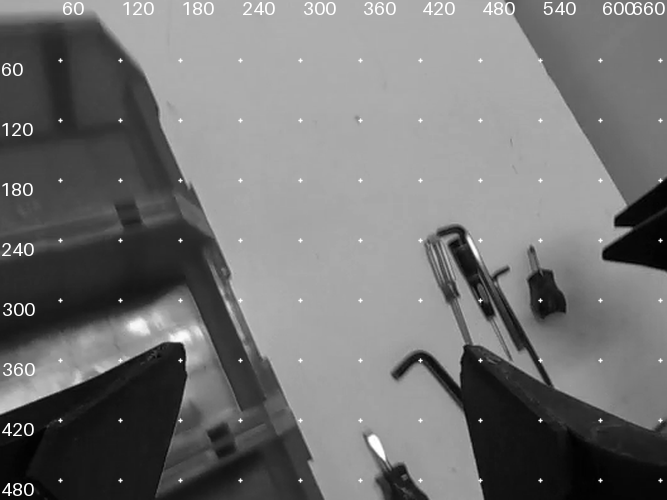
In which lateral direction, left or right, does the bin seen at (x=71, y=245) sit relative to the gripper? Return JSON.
{"result": "left"}
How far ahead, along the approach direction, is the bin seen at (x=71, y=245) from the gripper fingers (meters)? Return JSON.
{"result_m": 0.126}
